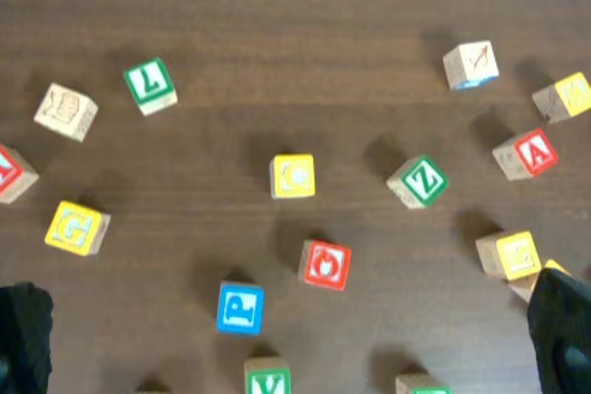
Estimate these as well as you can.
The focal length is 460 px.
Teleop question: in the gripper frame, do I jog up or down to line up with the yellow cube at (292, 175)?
Down
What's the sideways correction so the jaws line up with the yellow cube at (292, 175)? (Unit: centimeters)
Right: 1.2 centimeters
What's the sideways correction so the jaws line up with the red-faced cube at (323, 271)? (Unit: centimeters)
Right: 3.5 centimeters
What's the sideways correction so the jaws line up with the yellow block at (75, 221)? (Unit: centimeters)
Left: 14.3 centimeters
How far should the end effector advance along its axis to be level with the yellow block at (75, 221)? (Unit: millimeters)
196 millimeters
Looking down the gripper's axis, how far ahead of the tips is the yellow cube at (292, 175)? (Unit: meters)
0.231 meters
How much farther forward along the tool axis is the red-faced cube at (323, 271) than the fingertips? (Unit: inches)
7.5 inches
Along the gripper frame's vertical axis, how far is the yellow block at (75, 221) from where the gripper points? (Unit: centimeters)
Down: 12.1 centimeters
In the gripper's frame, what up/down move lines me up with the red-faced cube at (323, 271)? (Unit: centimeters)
Down: 16.1 centimeters
